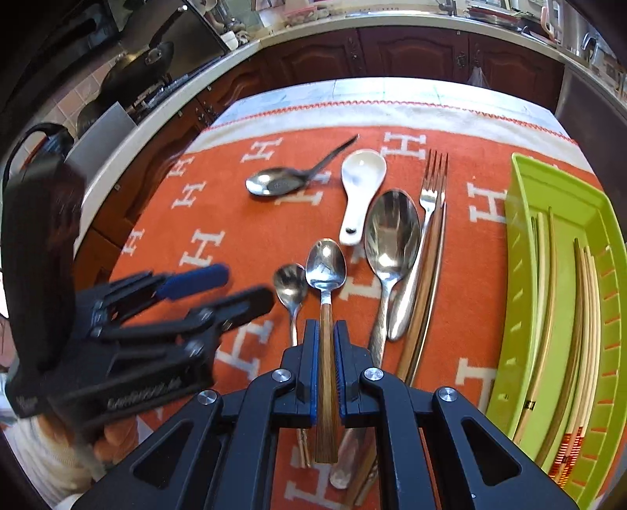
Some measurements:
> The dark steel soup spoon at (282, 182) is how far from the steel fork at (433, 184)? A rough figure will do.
141 millimeters
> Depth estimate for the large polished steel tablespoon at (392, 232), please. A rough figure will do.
154 millimeters, roughly.
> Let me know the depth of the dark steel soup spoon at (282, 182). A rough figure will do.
The depth is 222 millimeters.
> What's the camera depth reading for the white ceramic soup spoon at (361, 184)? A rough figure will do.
Somewhere near 193 millimeters.
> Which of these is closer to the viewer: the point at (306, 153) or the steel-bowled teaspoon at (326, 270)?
Looks like the steel-bowled teaspoon at (326, 270).
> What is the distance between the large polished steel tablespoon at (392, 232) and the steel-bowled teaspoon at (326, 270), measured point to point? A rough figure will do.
Roughly 51 millimeters.
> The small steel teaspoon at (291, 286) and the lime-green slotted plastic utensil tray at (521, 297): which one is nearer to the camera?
The nearer one is the lime-green slotted plastic utensil tray.
